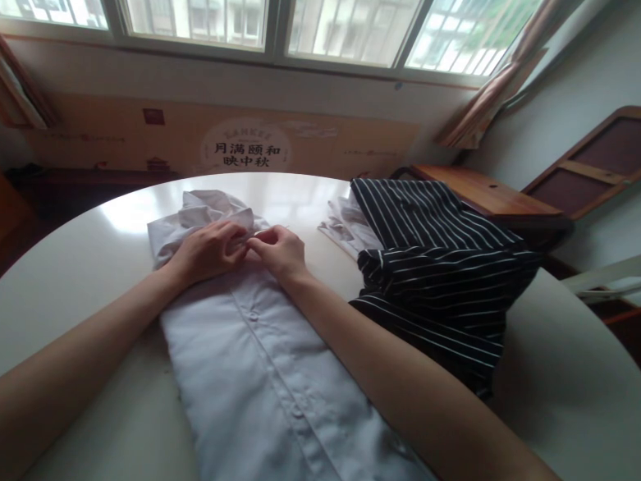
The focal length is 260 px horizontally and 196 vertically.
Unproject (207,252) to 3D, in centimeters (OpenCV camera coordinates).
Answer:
(-13.5, 1.9, 29.4)

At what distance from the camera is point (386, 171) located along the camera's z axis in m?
1.806

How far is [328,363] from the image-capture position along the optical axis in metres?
0.265

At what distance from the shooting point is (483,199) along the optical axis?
4.703 ft

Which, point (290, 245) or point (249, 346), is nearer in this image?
point (249, 346)

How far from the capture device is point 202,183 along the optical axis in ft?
5.929

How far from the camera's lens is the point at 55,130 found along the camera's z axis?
1.040 m

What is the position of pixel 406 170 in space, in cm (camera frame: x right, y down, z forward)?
(49.6, -55.4, 165.9)

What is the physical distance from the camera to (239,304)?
0.288 metres

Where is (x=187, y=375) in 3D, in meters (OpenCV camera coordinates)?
(-0.116, 0.157, 0.215)

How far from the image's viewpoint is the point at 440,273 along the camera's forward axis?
12.08 inches

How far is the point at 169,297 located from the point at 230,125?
4.685 ft

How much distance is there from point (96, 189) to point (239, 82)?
44.08 inches

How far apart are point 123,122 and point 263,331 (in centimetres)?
155.9

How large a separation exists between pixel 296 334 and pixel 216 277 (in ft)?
0.418

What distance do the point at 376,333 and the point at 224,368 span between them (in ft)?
0.474

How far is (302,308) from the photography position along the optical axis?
30.0cm

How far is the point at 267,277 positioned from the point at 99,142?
5.155ft

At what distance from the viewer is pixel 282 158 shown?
5.084 ft
